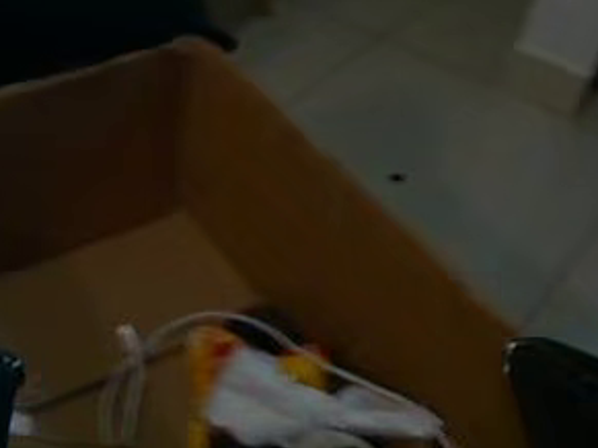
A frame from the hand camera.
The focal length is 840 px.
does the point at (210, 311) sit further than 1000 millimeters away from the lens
no

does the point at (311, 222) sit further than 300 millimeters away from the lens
yes

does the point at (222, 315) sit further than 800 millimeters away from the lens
no

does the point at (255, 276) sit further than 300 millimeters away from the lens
yes

